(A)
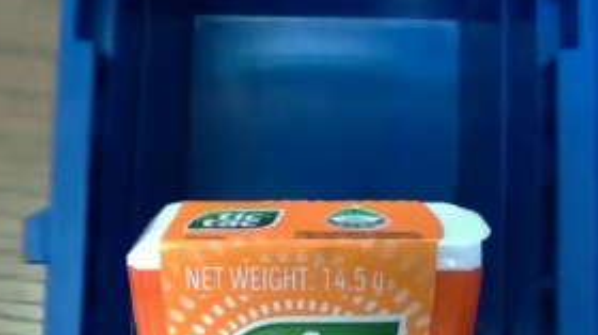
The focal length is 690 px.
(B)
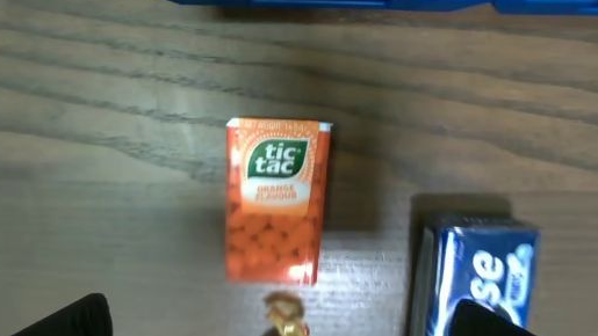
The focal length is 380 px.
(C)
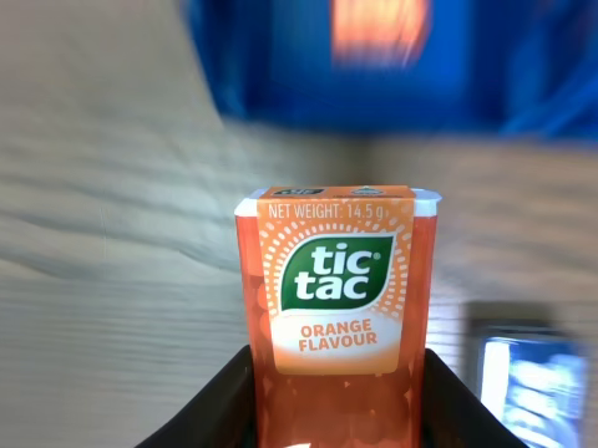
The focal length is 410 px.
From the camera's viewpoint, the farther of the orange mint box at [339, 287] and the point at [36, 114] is the point at [36, 114].
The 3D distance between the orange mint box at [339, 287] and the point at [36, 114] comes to 170 mm.
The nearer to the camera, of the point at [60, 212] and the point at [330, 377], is the point at [330, 377].
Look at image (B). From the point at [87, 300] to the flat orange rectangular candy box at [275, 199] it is 72 mm.
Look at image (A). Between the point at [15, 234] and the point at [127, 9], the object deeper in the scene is the point at [15, 234].
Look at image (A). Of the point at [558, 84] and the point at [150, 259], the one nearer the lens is the point at [150, 259].
